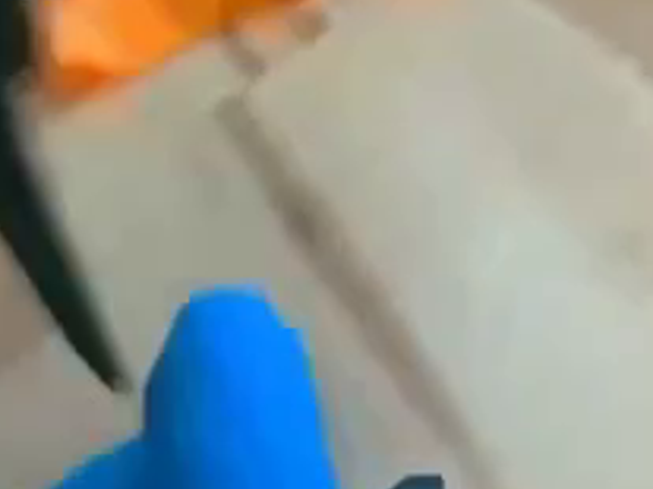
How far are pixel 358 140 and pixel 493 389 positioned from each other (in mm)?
91

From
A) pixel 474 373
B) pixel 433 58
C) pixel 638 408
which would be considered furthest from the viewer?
pixel 433 58

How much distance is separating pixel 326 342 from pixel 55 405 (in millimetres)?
69

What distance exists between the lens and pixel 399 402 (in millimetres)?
201

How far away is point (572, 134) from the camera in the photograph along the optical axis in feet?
0.754

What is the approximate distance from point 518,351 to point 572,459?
0.091 feet

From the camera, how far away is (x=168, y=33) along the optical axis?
33.5cm

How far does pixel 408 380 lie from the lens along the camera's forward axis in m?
0.204

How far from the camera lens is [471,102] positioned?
0.827 ft

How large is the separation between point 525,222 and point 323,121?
75 mm

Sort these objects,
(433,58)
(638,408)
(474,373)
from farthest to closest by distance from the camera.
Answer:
(433,58) > (474,373) > (638,408)

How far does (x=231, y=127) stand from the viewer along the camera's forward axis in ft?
0.951

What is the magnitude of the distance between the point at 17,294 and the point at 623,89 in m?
0.163

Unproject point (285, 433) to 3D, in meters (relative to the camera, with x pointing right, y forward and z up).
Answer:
(-0.006, 0.175, -0.032)

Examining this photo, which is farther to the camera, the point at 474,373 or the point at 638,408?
the point at 474,373

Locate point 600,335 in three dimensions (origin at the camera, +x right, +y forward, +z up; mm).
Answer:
(53, 189, -17)

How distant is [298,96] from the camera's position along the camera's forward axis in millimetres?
286

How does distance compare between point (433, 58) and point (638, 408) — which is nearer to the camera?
point (638, 408)

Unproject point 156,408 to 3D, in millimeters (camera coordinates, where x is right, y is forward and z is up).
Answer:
(-30, 188, -30)

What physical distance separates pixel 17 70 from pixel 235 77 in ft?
0.364

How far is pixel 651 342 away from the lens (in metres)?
0.183

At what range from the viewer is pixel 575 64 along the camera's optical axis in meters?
0.245
